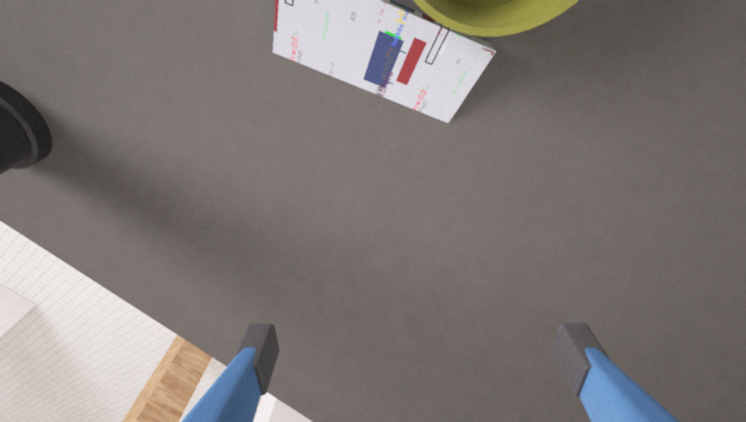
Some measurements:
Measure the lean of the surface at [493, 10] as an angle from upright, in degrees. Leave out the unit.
8

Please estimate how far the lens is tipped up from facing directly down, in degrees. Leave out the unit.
36

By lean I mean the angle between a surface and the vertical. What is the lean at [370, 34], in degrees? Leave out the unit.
68

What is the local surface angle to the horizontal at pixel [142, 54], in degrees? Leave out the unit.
0

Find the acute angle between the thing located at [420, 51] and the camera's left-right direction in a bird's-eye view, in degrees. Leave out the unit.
20

